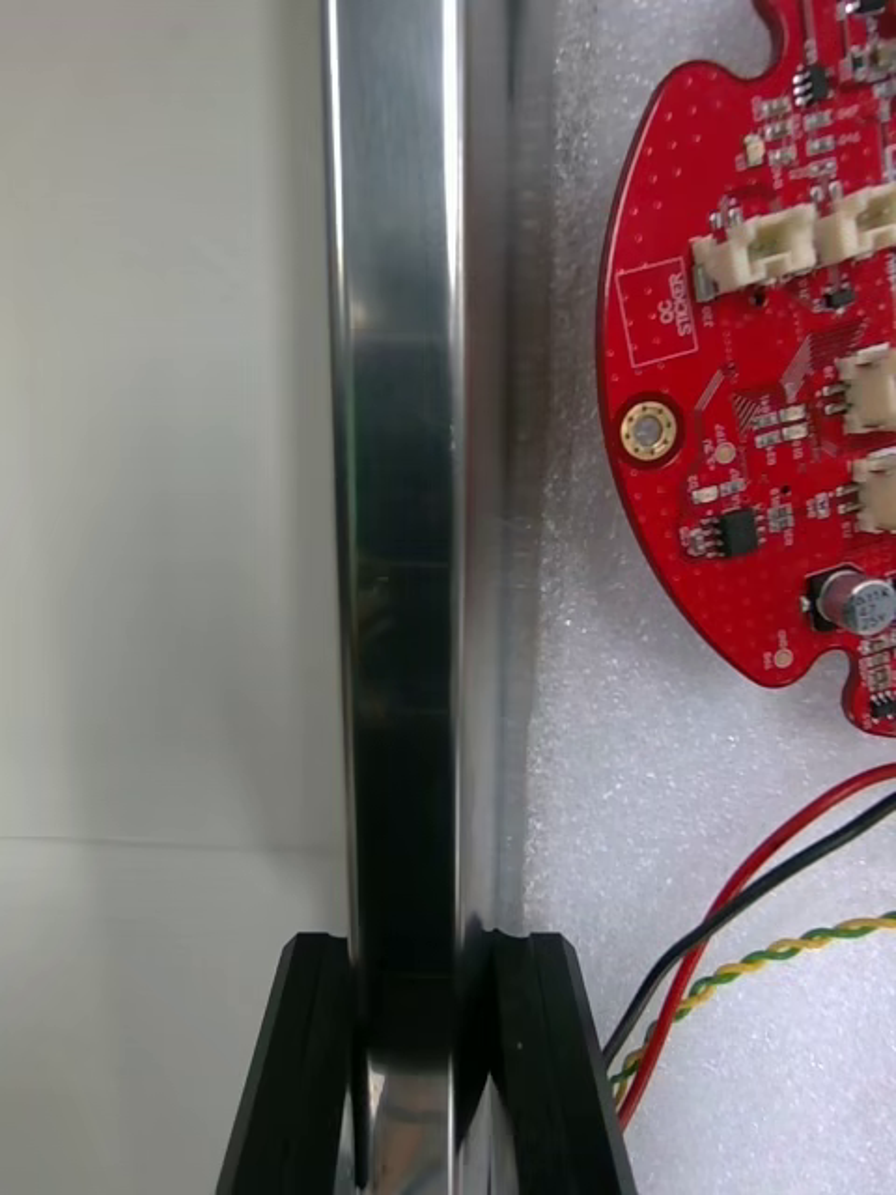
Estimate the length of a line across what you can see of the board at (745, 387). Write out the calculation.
Actual span ≈ 5.9 cm
Edge pixels: (745, 77), (745, 674)
Apparent span = 674 − 77 = 597 px
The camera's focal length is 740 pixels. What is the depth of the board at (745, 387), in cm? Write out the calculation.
Depth = focal length × actual span / apparent span = 740 × 5.9 / 597 = 7.3 cm
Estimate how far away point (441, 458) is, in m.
0.069
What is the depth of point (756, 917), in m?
0.103
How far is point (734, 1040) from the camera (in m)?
0.109
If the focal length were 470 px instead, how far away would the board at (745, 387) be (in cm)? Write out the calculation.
Depth = focal length × actual span / apparent span = 470 × 5.9 / 597 = 4.6 cm
